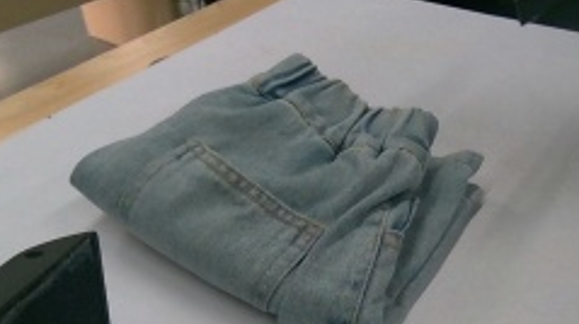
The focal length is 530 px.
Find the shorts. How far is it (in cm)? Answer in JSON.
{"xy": [282, 216], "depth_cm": 26.7}
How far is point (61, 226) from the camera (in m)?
0.326
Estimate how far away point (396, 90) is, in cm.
44.4
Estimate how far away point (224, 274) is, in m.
0.258
